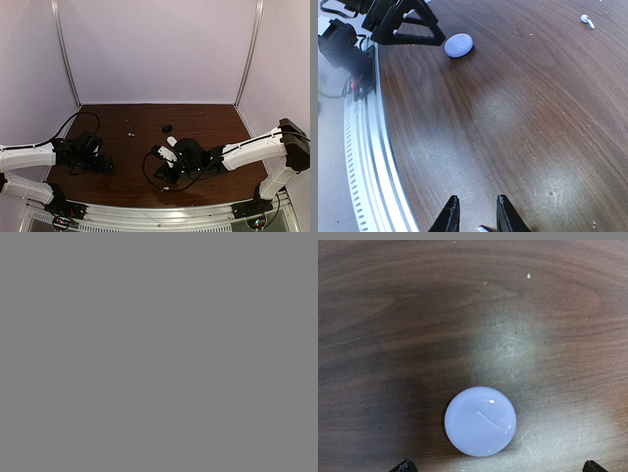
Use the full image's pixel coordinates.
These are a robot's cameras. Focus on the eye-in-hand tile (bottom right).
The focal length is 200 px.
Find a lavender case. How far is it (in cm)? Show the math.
Position in the image: (481, 422)
Edges: (454, 446), (505, 396)
Size in pixels = sqrt((505 - 454)^2 + (446 - 396)^2) = 71 px
Actual size ≈ 4.9 cm
Depth = focal length * actual size / size in pixels = 200 * 4.9 / 71 = 13.8 cm
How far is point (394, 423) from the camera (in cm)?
13.4
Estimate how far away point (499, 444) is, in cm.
13.0
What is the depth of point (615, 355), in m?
0.172
